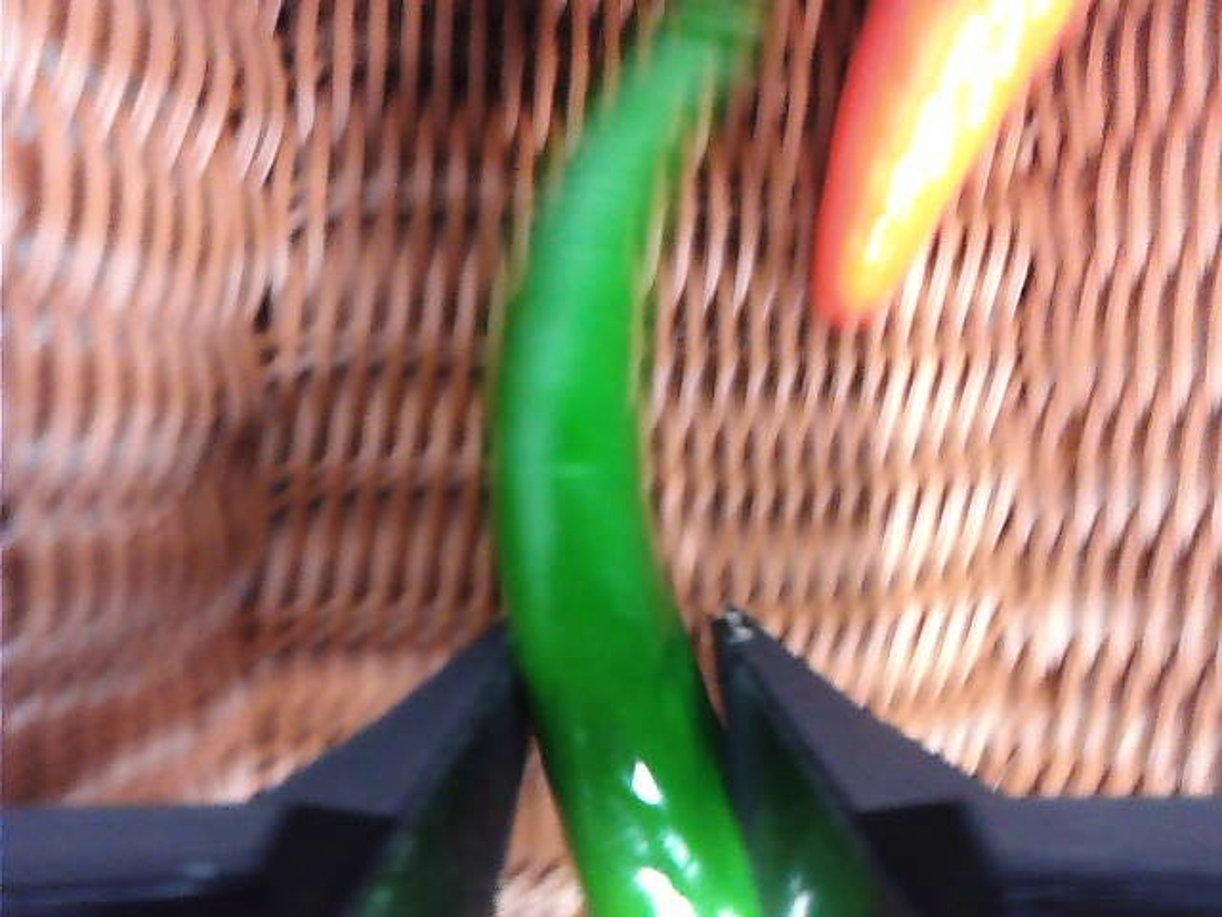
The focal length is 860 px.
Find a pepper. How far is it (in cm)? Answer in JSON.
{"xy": [940, 67], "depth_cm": 13.7}
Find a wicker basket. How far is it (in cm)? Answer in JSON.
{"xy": [270, 201], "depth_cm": 14.4}
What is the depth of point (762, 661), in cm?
11.3
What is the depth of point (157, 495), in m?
0.125
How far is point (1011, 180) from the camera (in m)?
0.167
